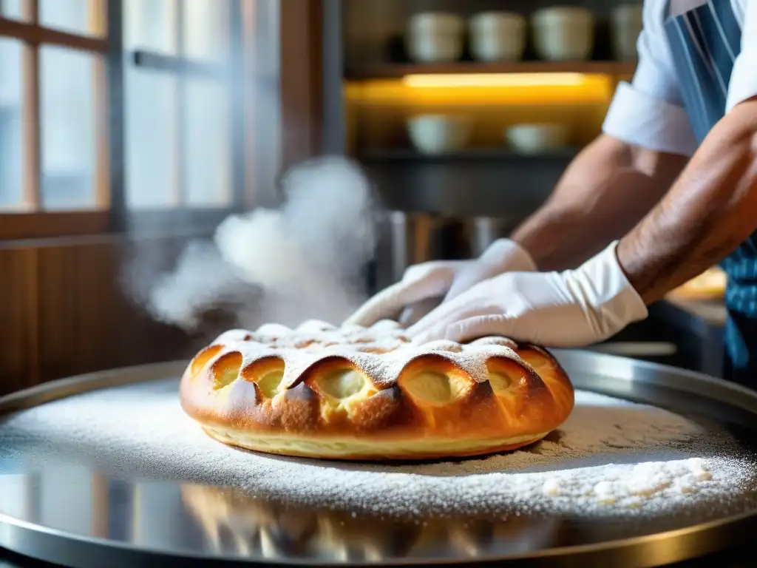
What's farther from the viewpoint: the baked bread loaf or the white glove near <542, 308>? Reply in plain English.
Farther: the white glove
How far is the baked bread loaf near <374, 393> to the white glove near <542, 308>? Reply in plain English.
9.3 in or so.
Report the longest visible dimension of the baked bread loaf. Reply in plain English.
Somewhere around 12.4 in.
